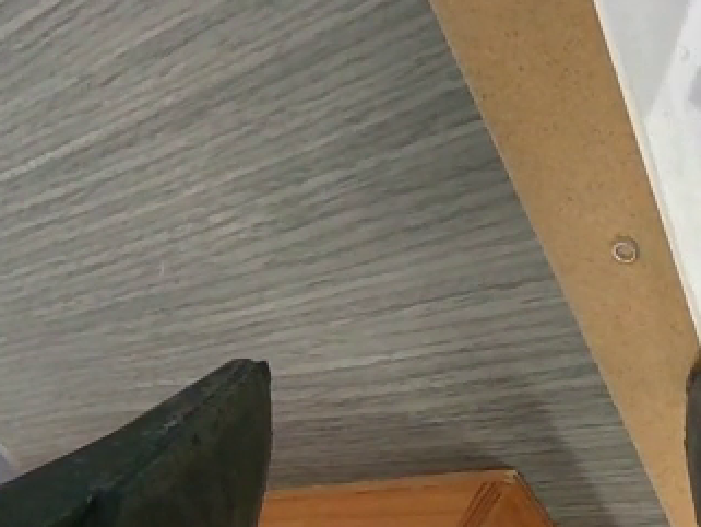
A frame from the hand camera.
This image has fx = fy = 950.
Question: Which one's nearer, the point at (658, 20) or the point at (590, 403)?
Answer: the point at (658, 20)

Question: I want to know how far the point at (60, 449) is from the camera. [m]
Answer: approximately 0.287 m

Question: The point at (22, 134) or the point at (177, 95): which one is nearer the camera?
Answer: the point at (177, 95)

Question: At what distance from the camera does the point at (295, 101) appear (m)?
Answer: approximately 0.160 m

Question: camera to the point at (413, 322) distance pls
[m]
Answer: approximately 0.177 m

